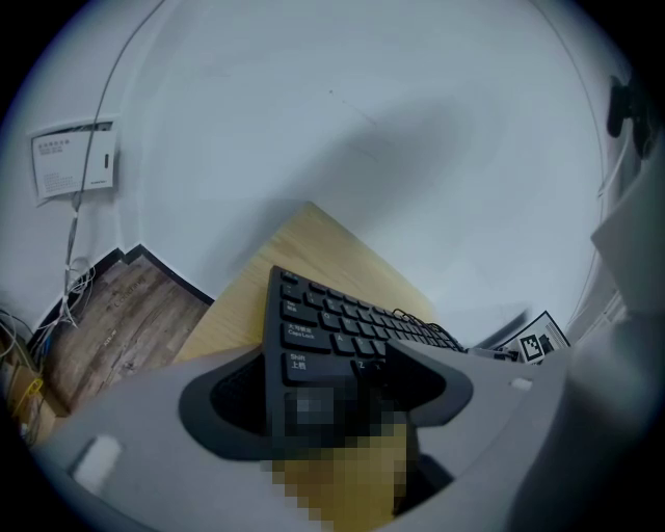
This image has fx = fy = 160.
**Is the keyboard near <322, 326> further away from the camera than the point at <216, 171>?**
No

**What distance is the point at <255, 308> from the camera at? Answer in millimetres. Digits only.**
118

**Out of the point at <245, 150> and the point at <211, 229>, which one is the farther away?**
point at <211, 229>

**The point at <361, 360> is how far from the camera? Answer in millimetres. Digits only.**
103

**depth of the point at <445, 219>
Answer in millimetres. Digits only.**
357

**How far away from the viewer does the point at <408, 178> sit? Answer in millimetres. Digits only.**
309

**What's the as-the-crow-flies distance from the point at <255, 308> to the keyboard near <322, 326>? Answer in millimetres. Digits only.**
58

